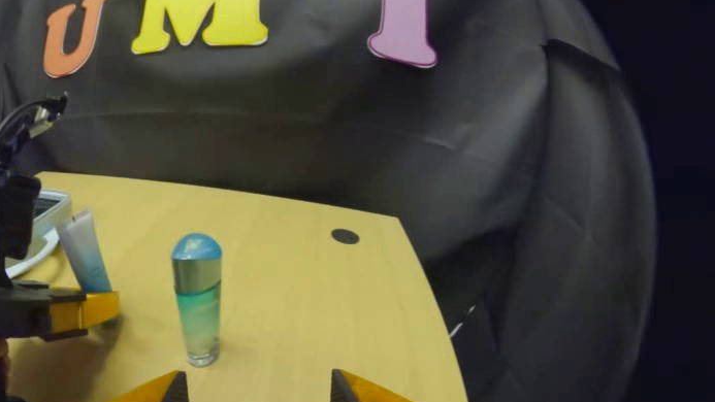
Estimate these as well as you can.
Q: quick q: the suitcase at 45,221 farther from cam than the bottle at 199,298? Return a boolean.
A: True
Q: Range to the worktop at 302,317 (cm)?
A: Approximately 36.4 centimeters
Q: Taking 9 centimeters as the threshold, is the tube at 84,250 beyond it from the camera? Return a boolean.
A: True
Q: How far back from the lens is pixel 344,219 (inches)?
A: Approximately 25.5 inches
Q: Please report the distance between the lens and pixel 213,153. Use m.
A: Approximately 0.668 meters
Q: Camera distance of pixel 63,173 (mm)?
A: Approximately 628 millimeters
